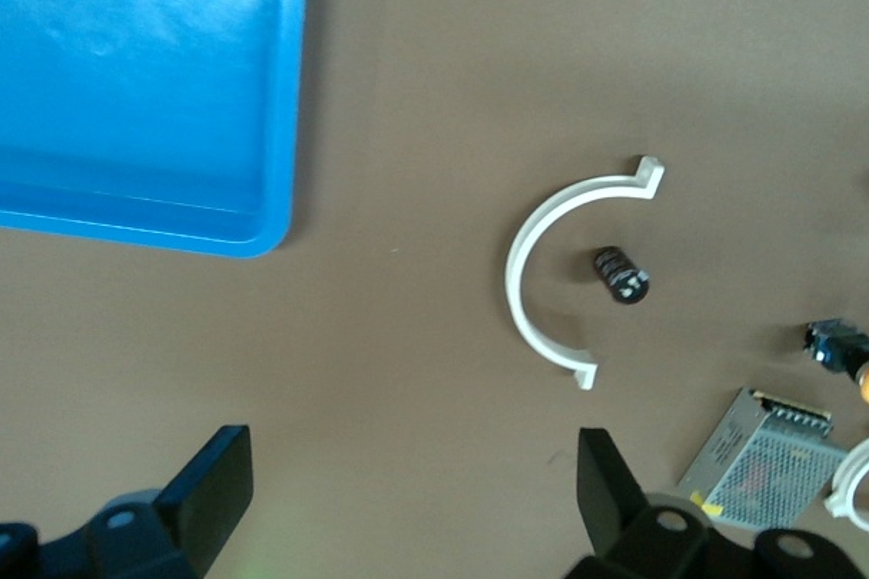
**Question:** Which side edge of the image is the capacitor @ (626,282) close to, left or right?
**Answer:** Right.

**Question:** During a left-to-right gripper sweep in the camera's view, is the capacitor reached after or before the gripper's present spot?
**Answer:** After.

